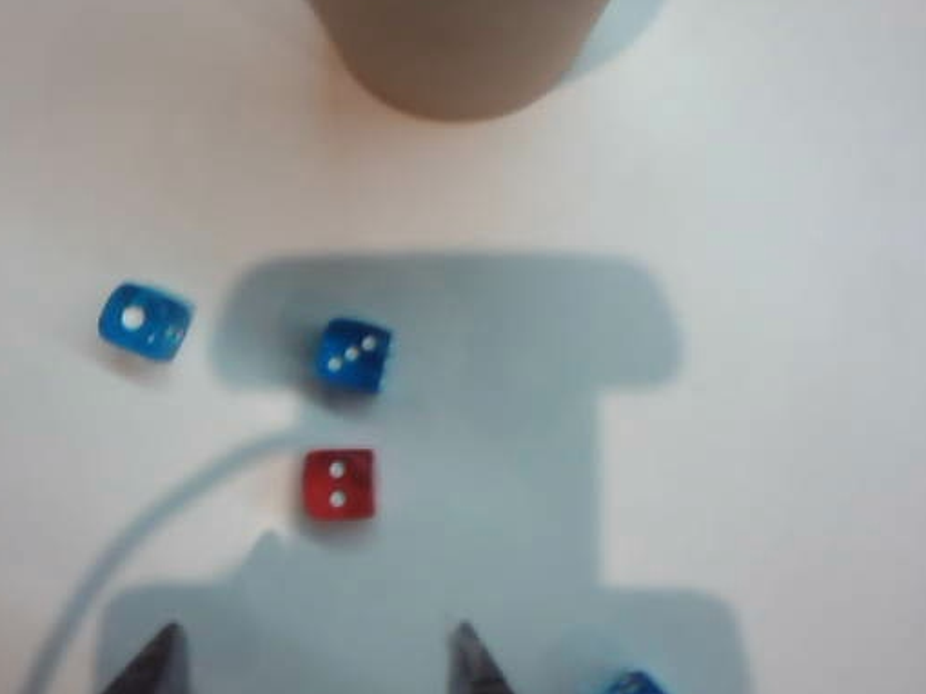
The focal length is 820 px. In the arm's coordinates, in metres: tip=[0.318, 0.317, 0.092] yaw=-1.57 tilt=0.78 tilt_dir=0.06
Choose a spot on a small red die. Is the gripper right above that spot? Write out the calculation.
Small red die: at (338, 485)
Spot straight below the gripper: (369, 576)
Error right in the image ~ -0.004 m
Error up in the image ~ 0.015 m
Image right, in the arm's axes = (cos(yaw), sin(yaw)) = (cos(-1.57), sin(-1.57)) = (0.001, -1.000)
Image up, in the arm's axes = (-sin(yaw), cos(yaw)) = (1.000, 0.001)
Move = error right * image right + error up * image up = -0.004 * (0.001, -1.000) + 0.015 * (1.000, 0.001) = (0.015, 0.004) m
Goal = tip + move = (0.318, 0.317) + (0.015, 0.004) = (0.333, 0.321) m
Distance to move = sqrt(0.015**2 + 0.004**2) = 0.016 m
Lined up (within 0.02 m)? 0.016 < 0.02, so yes
